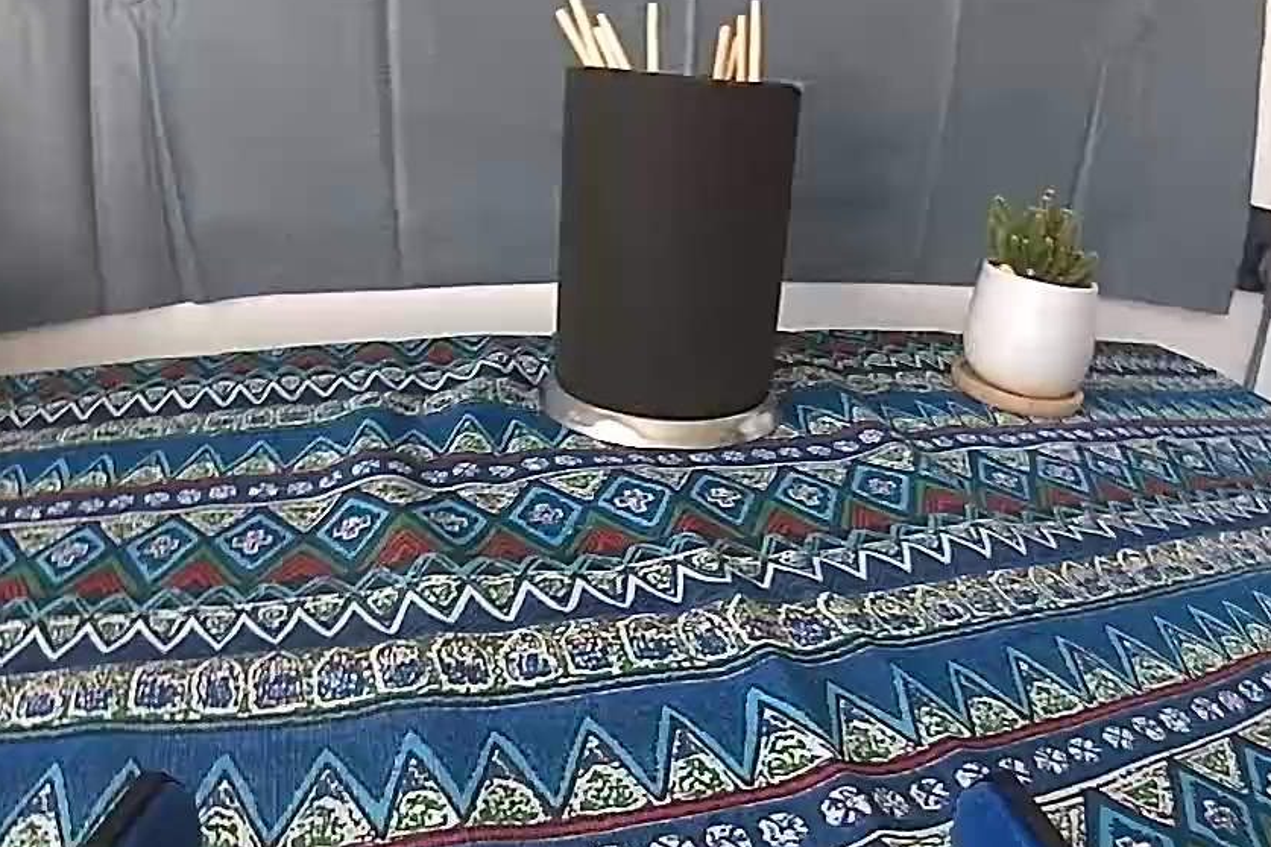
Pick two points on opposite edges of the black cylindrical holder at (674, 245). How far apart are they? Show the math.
Actual span ≈ 10.2 cm
Edge pixels: (558, 251), (782, 270)
Span in pixels = sqrt((782 - 558)^2 + (270 - 251)^2) = 225 px
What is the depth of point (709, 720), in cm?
25.2
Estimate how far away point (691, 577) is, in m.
0.315
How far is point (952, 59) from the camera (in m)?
0.603
